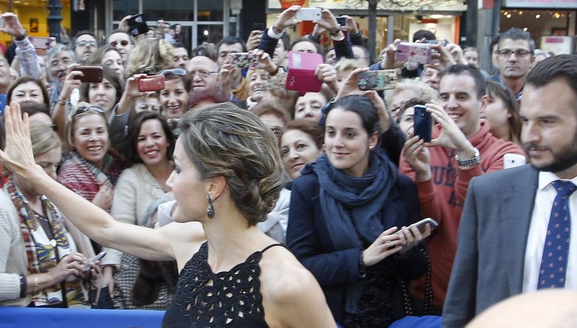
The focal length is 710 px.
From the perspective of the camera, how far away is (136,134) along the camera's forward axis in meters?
4.90

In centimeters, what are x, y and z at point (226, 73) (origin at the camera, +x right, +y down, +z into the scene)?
(-62, -92, 717)

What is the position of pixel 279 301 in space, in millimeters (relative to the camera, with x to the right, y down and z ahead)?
(-31, 460, 2386)

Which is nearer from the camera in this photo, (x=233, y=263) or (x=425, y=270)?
(x=233, y=263)

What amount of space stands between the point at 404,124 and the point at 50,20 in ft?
24.1

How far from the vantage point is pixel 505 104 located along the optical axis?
513 centimetres

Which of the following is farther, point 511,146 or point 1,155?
point 511,146

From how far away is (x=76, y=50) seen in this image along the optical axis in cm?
876

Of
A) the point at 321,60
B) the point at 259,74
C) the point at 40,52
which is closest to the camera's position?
the point at 321,60

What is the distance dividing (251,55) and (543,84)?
458 cm

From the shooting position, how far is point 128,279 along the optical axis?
169 inches

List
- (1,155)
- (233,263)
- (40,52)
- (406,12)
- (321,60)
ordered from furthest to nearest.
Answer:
1. (406,12)
2. (40,52)
3. (321,60)
4. (1,155)
5. (233,263)

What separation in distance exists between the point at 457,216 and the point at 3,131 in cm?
314

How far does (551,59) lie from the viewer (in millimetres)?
2931

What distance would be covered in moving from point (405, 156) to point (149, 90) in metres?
2.34

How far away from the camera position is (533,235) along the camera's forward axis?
2.83 meters

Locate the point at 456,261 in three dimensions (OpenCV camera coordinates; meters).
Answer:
(0.71, 0.41, 2.99)

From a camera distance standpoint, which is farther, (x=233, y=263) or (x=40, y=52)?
(x=40, y=52)

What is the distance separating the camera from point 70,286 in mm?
4147

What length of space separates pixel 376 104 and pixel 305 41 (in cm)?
270

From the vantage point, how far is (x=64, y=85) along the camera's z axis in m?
5.41

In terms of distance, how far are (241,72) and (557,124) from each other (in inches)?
217

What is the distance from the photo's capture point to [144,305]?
417 cm
